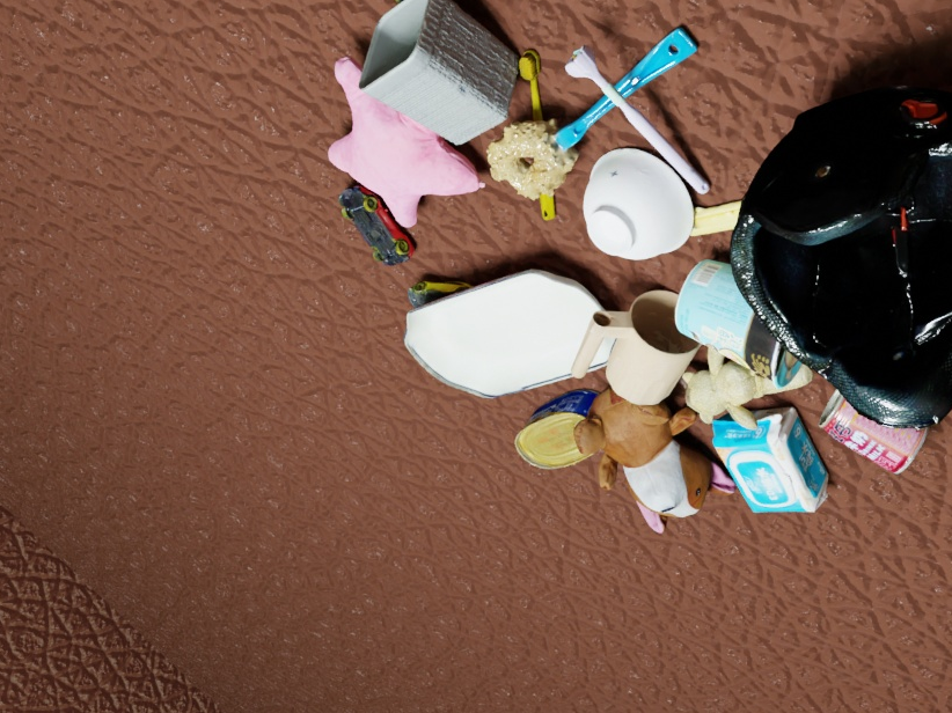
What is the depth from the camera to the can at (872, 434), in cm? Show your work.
Edges: (821, 414), (917, 454)
Actual size across the view ≈ 10.6 cm
Size in pixels = √((917 - 821)² + (454 - 414)²) = 104 px
Focal length ≈ 1060 px
Depth = focal length · actual size / size in pixels = 1060 · 10.6 / 104 = 108.0 cm
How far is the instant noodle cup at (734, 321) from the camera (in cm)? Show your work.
Edges: (694, 266), (784, 387)
Actual size across the view ≈ 14.8 cm
Size in pixels = √((784 - 694)² + (387 - 266)²) = 151 px
Depth = focal length · actual size / size in pixels = 1060 · 14.8 / 151 = 103.9 cm
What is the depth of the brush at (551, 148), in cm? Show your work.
Edges: (492, 177), (702, 177)
Actual size across the view ≈ 19.5 cm
Size in pixels = 702 - 492 = 210 px
Depth = focal length · actual size / size in pixels = 1060 · 19.5 / 210 = 98.4 cm
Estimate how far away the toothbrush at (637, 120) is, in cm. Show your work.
Edges: (572, 55), (701, 194)
Actual size across the view ≈ 17.2 cm
Size in pixels = √((701 - 572)² + (194 - 55)²) = 190 px
Depth = focal length · actual size / size in pixels = 1060 · 17.2 / 190 = 96.0 cm
